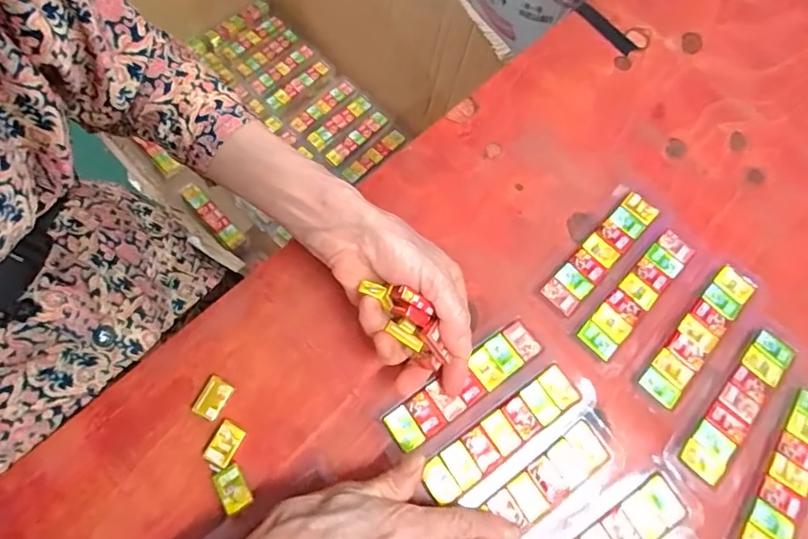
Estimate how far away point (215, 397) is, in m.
0.32
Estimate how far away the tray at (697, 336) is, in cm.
35.7
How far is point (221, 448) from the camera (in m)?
0.31
